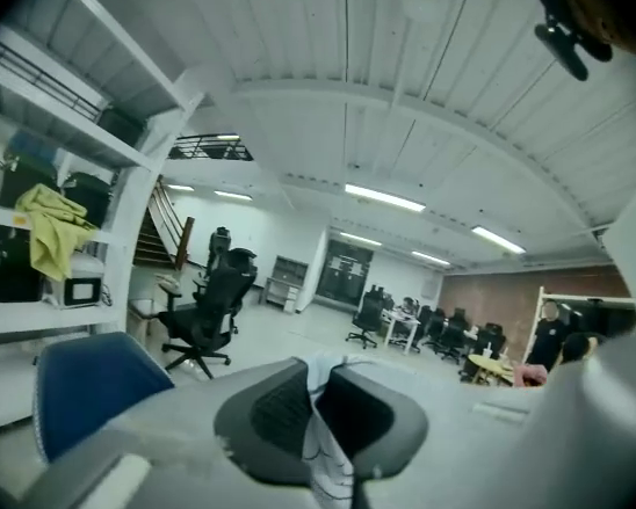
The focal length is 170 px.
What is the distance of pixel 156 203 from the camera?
11.735 ft

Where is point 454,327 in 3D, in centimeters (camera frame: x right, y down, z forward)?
(340.5, 174.3, 350.9)

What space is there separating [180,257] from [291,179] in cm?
302.0

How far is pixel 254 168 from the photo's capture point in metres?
3.31

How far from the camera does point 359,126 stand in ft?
5.72

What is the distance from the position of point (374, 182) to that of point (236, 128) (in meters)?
2.17

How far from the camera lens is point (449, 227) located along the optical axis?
2.93 m

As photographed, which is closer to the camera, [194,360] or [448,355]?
[194,360]

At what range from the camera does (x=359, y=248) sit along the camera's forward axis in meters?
5.16

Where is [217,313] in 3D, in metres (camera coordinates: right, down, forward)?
(-0.723, 0.420, 1.101)

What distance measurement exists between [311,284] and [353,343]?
78.86 inches

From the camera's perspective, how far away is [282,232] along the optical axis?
4.34 m

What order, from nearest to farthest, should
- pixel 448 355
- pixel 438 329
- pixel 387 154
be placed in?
pixel 387 154 < pixel 448 355 < pixel 438 329

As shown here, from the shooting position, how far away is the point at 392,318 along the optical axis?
10.159 feet

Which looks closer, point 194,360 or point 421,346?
point 194,360

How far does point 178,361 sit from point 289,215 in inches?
153.03

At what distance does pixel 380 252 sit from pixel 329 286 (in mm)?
1814

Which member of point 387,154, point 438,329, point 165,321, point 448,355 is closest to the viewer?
point 165,321

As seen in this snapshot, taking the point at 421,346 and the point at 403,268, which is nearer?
the point at 421,346

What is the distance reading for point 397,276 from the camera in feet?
15.86

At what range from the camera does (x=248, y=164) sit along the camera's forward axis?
3195 mm

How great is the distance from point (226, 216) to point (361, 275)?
13.785 ft

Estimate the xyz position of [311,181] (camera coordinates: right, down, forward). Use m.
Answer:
(-0.115, -1.413, 3.258)
